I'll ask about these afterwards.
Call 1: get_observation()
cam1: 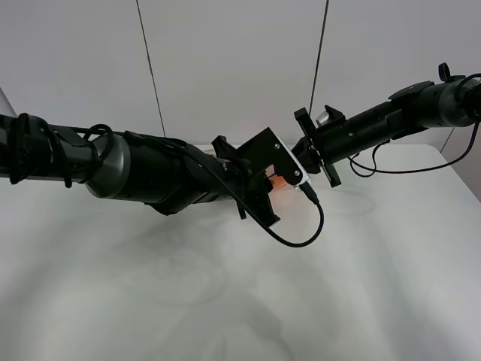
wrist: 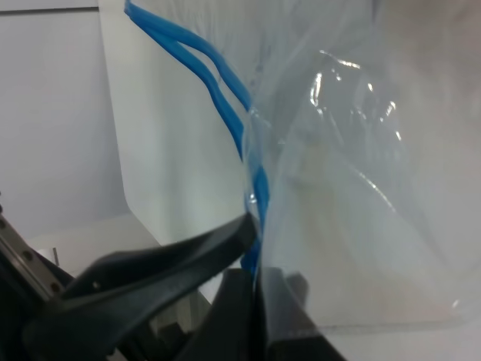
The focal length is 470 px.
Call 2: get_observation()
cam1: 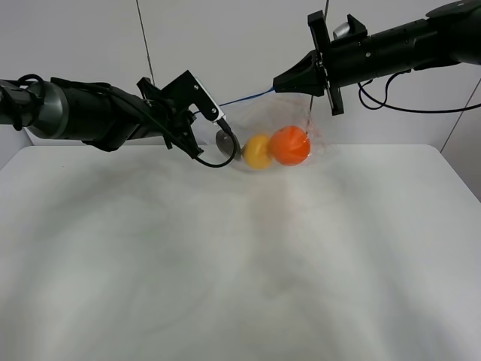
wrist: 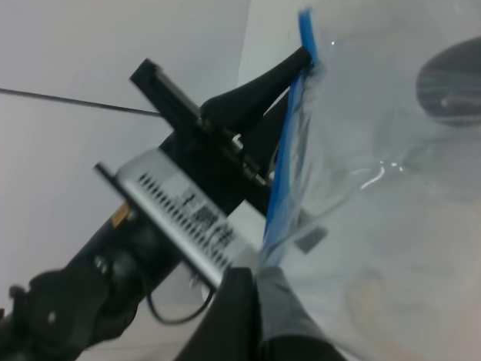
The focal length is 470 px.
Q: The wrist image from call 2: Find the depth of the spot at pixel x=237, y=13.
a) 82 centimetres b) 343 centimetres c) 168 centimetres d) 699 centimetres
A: a)
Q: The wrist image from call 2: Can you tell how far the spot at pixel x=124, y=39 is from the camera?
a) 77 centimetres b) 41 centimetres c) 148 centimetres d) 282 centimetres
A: a)
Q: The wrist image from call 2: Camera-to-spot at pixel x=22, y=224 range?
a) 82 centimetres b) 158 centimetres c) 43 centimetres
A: a)
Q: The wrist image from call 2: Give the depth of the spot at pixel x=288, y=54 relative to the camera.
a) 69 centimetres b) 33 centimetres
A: a)
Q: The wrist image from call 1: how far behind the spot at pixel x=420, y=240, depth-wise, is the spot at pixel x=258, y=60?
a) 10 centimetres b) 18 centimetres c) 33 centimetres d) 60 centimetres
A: a)
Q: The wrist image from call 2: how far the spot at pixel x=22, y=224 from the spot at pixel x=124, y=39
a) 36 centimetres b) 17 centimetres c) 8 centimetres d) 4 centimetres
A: a)
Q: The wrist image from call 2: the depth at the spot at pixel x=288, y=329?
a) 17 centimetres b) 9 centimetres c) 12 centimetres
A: b)
